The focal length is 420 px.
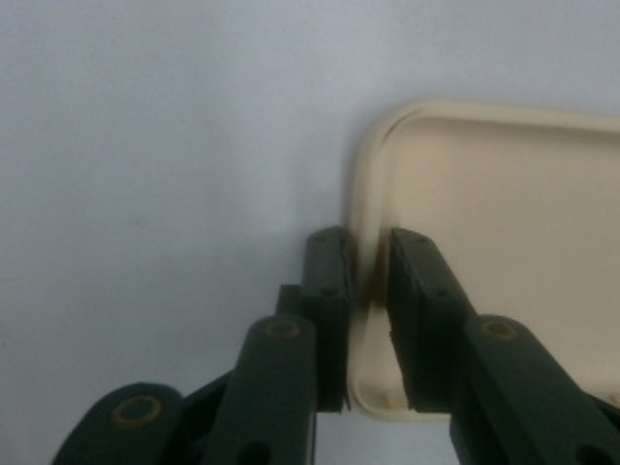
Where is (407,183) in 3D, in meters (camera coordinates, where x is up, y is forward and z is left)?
(0.013, 0.106, -0.025)

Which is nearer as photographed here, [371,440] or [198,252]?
[198,252]

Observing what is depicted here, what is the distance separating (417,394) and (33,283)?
9.4 cm

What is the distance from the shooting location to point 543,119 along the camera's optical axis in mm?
102

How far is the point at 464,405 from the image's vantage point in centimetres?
6.4

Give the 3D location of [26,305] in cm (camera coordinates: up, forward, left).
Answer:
(-1.8, 10.7, 7.1)

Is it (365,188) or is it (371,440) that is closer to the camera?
(365,188)

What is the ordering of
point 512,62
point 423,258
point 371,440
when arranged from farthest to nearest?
point 371,440
point 512,62
point 423,258

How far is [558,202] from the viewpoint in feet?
0.363

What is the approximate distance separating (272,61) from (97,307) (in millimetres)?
75

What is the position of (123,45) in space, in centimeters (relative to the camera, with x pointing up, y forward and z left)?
(4.1, 9.4, 4.1)

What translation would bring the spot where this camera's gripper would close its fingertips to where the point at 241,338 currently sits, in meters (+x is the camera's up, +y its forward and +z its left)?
(-0.022, 0.002, 0.032)

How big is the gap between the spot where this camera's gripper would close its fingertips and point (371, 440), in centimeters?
6.0

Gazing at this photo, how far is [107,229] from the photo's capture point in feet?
0.341

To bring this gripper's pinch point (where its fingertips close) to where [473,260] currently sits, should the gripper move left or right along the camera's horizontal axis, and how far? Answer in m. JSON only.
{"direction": "right", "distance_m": 0.029}

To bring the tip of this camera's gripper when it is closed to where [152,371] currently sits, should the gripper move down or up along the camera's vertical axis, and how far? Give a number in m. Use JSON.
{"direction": "down", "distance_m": 0.031}

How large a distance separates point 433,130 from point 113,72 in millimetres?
75

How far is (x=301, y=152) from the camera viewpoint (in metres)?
0.101

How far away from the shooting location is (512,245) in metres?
0.113

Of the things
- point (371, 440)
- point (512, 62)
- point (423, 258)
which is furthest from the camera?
point (371, 440)

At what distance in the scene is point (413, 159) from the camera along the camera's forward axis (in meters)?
0.104

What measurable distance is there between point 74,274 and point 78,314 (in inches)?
0.43

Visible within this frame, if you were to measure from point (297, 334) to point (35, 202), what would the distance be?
0.077 meters

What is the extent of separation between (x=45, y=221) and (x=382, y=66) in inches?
3.47

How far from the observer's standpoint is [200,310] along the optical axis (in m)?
0.111

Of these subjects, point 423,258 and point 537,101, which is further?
point 537,101

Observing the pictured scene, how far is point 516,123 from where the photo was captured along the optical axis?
0.102m
